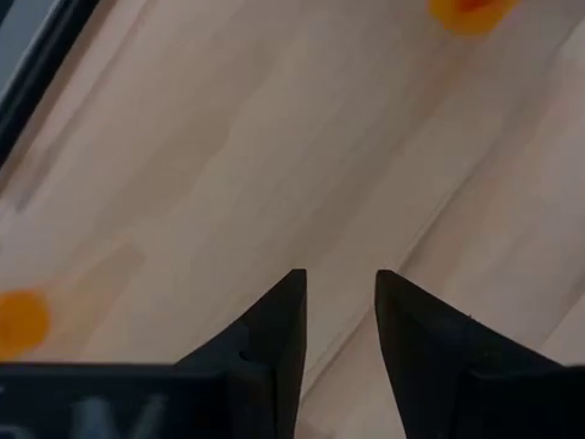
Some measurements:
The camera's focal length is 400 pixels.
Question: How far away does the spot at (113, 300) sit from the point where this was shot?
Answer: approximately 23.8cm

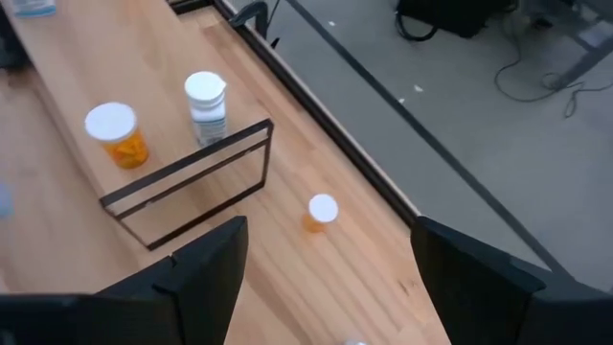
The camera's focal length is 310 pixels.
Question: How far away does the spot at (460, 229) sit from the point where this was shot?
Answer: approximately 151.8cm

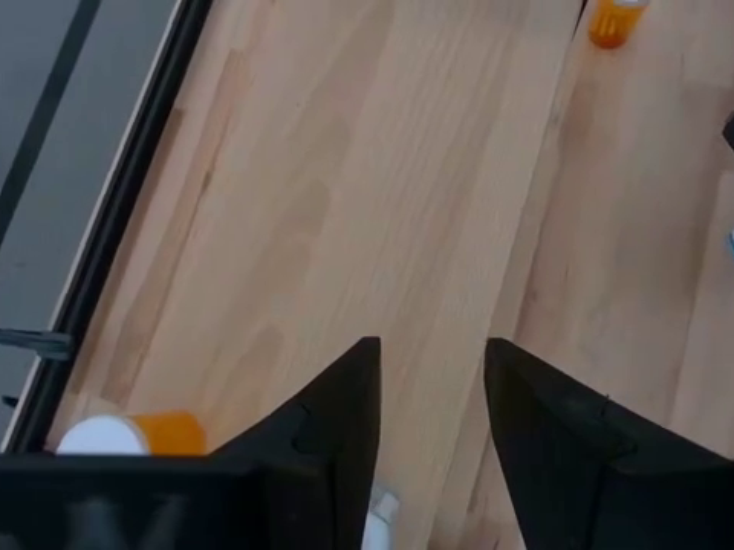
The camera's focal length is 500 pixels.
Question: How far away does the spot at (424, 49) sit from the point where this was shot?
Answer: approximately 32.0cm

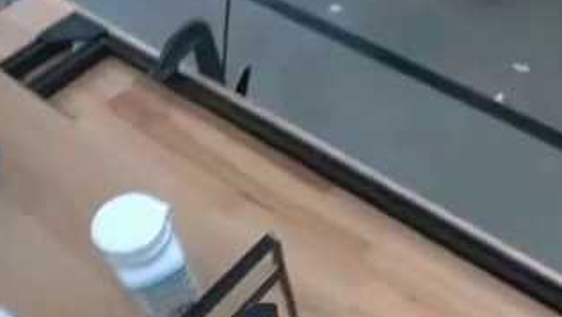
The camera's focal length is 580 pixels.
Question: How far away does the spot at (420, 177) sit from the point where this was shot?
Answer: approximately 165.5cm

